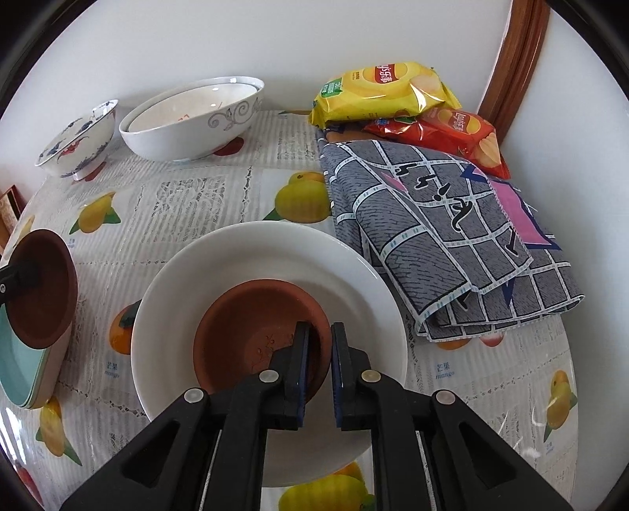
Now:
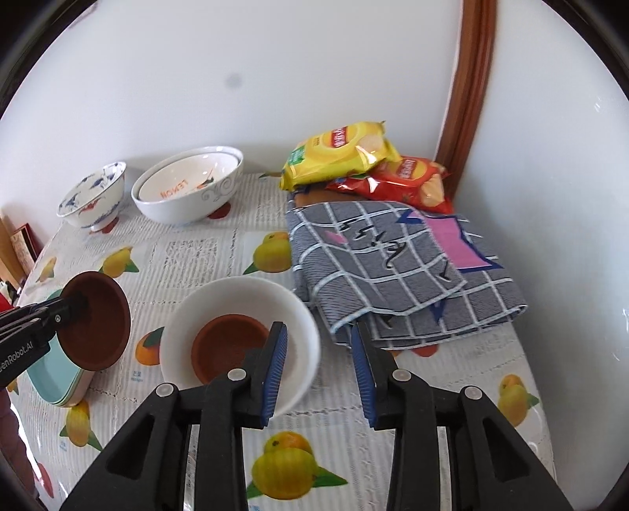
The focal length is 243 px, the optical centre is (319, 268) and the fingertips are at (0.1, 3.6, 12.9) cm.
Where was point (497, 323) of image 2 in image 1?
[556, 312]
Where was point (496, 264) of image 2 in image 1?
[555, 244]
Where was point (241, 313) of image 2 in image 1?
[268, 278]
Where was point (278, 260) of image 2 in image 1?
[309, 207]
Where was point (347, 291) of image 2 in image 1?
[437, 256]
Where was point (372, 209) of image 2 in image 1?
[432, 156]
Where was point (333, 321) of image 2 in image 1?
[426, 303]
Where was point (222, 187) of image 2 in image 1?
[237, 112]
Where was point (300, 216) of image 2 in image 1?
[347, 150]
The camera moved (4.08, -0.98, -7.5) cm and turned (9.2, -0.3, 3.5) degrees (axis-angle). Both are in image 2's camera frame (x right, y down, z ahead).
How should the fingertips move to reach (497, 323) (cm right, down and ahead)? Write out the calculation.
In image 1: (556, 312)
Lens distortion: too large to triangulate
Estimated depth: about 21.9 cm
Right of the camera: about 20.4 cm
Down from the camera: about 6.4 cm
From the fingertips = (right, down, depth) - fingertips = (20.4, 6.4, 21.9) - (0.1, 3.6, 12.9) = (20.3, 2.8, 9.0) cm
Between the fingers? no
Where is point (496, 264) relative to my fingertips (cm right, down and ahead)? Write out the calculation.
In image 1: (555, 244)
Lens distortion: too large to triangulate
Estimated depth: about 25.3 cm
Right of the camera: about 22.8 cm
Down from the camera: about -0.5 cm
From the fingertips = (right, down, depth) - fingertips = (22.8, -0.5, 25.3) - (0.1, 3.6, 12.9) = (22.7, -4.1, 12.4) cm
Between the fingers? no
